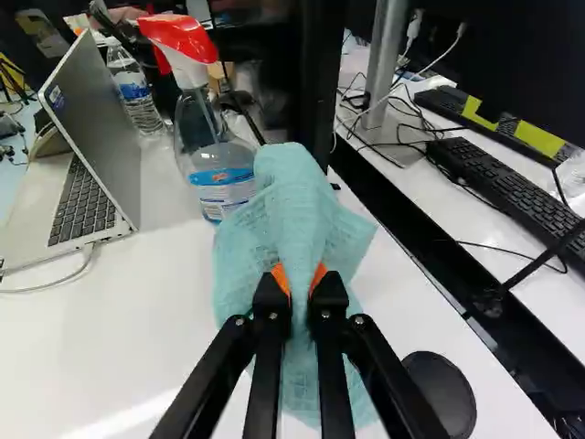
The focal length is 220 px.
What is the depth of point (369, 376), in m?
0.106
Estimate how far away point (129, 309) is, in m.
0.294
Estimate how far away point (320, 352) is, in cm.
10.6
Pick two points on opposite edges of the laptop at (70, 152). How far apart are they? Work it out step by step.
True span ~ 28.4 cm
Opposite edges: (70, 49), (70, 252)
Span in pixels = 252 - 49 = 203 px
